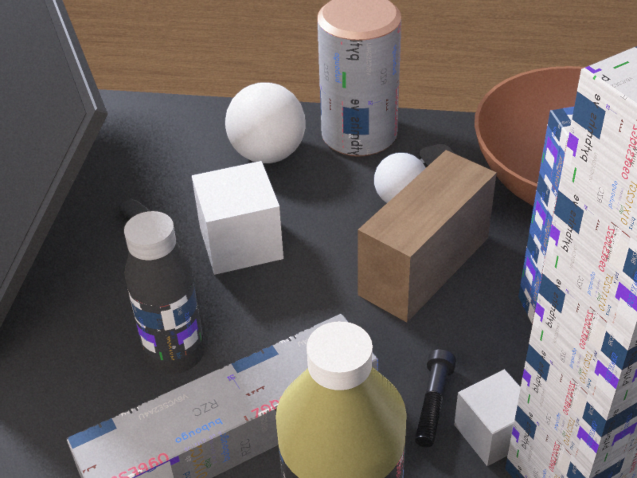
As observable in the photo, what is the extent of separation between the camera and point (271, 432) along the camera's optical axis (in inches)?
23.27

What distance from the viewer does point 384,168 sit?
74.0 cm

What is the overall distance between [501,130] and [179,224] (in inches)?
10.84

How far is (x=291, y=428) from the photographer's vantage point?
0.457 metres

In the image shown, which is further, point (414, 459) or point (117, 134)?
point (117, 134)

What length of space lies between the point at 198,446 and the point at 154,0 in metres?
2.332

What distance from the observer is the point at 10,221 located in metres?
0.623

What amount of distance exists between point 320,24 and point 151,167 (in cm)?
19.1

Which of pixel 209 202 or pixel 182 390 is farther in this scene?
pixel 209 202

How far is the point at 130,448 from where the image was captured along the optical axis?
55.9 centimetres

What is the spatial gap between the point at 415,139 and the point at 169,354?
313 millimetres

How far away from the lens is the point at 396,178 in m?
0.734

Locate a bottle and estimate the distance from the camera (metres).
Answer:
(162, 295), 0.594 metres

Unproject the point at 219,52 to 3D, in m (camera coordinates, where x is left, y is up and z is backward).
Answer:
(0.261, 0.490, -2.506)

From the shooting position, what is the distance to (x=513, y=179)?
0.705 metres

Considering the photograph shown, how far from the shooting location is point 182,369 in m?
0.647

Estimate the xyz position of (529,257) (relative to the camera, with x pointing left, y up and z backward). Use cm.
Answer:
(-14.5, -1.3, -65.3)

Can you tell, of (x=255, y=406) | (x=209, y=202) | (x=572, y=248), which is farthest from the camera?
(x=209, y=202)

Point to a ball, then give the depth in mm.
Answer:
[396, 174], 734 mm
